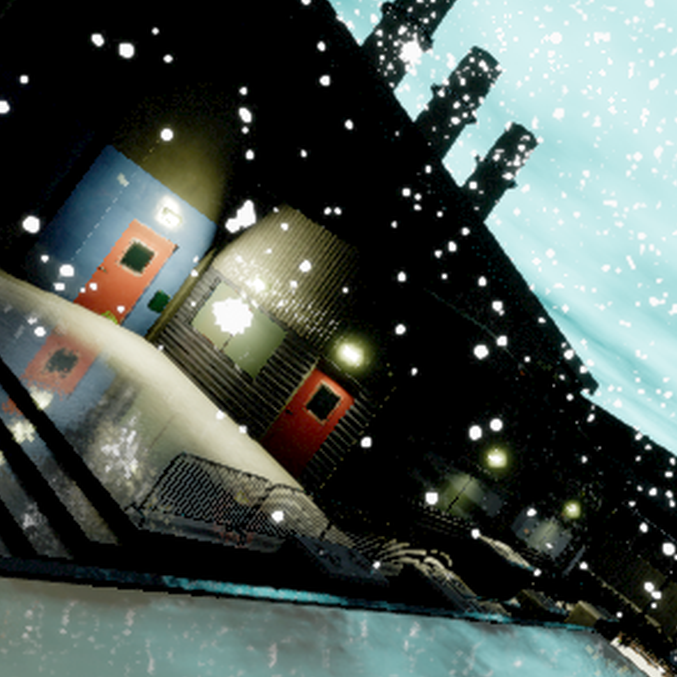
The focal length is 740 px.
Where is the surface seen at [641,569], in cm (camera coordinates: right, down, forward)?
(1805, 1381, 4115)

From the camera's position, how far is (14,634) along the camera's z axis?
1741 millimetres

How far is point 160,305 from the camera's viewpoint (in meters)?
19.7

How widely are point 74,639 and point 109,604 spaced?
0.24 m

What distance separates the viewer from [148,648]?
6.61ft

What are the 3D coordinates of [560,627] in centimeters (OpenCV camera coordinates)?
(195, 253, 608)

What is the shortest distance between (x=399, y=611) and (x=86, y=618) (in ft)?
6.69

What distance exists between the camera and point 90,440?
1064cm

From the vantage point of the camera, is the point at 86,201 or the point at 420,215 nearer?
the point at 86,201

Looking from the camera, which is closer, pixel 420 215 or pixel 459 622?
pixel 459 622

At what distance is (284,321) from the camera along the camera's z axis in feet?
59.1

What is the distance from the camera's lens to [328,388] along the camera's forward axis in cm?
1675

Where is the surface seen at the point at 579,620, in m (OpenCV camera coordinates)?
(8.59, 10.06, 24.71)

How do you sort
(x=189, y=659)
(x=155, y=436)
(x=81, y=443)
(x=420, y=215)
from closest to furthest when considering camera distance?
(x=189, y=659), (x=81, y=443), (x=155, y=436), (x=420, y=215)

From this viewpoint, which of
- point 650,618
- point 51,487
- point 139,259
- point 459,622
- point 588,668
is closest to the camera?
point 459,622

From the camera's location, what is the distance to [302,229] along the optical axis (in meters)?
18.8

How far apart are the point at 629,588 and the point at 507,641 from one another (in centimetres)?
4204

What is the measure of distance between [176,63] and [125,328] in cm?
658

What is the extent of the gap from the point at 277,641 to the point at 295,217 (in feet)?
55.9

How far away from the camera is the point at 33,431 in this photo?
10.4 metres

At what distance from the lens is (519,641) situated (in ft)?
15.6

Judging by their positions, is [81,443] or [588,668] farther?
[81,443]

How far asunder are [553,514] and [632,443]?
27.4 m
